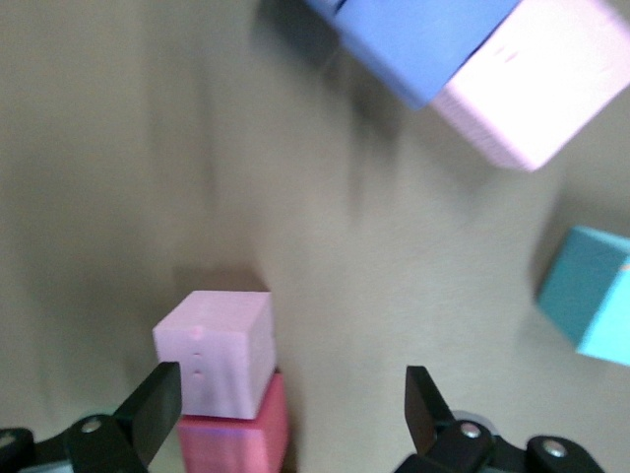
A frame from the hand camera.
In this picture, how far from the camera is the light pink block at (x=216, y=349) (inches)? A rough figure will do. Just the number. 9
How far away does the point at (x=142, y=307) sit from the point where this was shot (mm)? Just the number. 297
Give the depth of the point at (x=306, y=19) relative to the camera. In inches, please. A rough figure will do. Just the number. 9
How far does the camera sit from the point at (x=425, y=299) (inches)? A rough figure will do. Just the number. 10
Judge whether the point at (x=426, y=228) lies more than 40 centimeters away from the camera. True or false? false
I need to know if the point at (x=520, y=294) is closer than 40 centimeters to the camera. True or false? true
